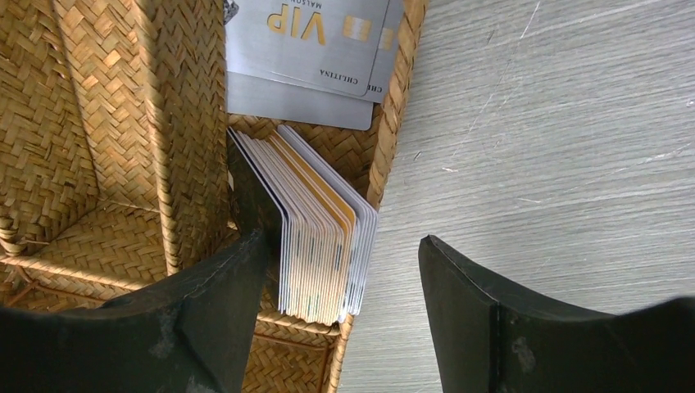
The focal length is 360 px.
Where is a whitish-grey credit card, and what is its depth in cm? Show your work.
Location: (305, 40)
Opposite edges: (226, 47), (377, 47)
Size in pixels = 377 - 226 = 151 px
Real size ≈ 7.0 cm
Depth = focal length · real size / size in pixels = 360 · 7.0 / 151 = 16.7 cm
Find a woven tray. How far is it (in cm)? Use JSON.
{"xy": [114, 201], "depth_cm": 22.2}
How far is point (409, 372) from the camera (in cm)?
28.2
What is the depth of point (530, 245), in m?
0.21
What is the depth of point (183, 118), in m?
0.14
